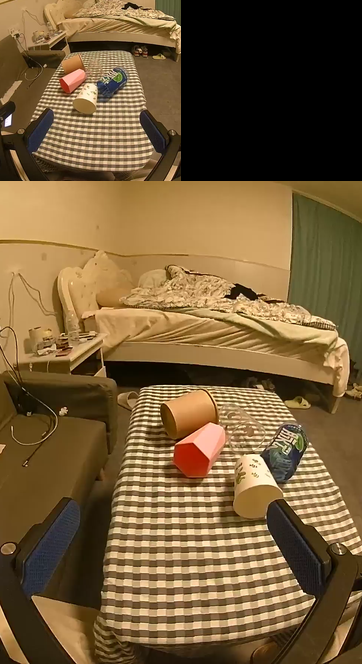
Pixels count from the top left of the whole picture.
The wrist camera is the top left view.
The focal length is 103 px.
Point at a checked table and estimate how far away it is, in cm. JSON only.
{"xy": [97, 135], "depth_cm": 25.9}
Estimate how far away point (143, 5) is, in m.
1.978
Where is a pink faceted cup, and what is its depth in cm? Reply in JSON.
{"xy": [72, 81], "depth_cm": 36.6}
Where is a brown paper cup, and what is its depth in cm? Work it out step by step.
Location: (72, 64)
Edge pixels: (63, 69), (83, 61)
Span in the image = sqrt((83 - 63)^2 + (69 - 61)^2) = 22 px
Real span ≈ 8.8 cm
Distance = focal length * real span / span in the image = 103 * 8.8 / 22 = 41.2 cm
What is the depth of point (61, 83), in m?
0.375
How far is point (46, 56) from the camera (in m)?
0.877
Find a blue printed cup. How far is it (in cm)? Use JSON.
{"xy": [113, 81], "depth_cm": 32.8}
